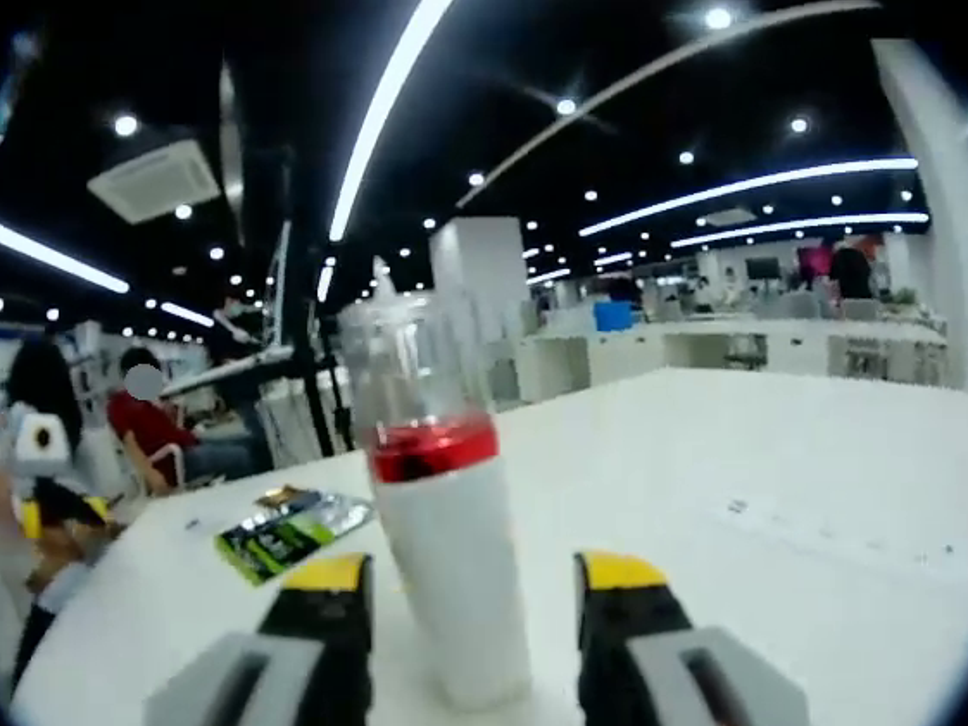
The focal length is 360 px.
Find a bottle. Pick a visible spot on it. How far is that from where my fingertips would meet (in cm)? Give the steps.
Where the fingertips would meet: at (505, 545), depth ≈ 12.8 cm
Bottle: at (425, 426), depth ≈ 8.8 cm
Forward = object depth - fingertip depth = 8.8 - 12.8 = -4.0 cm
Right of the fingertips ≈ -2.3 cm
Down from the fingertips ≈ -4.8 cm
Straight-line distance = √(forward² + right² + down²) = √((-4.0)² + (-2.3)² + (-4.8)²) = 6.7 cm
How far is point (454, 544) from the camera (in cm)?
9.2
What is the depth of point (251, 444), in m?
1.460
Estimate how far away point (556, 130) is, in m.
2.475
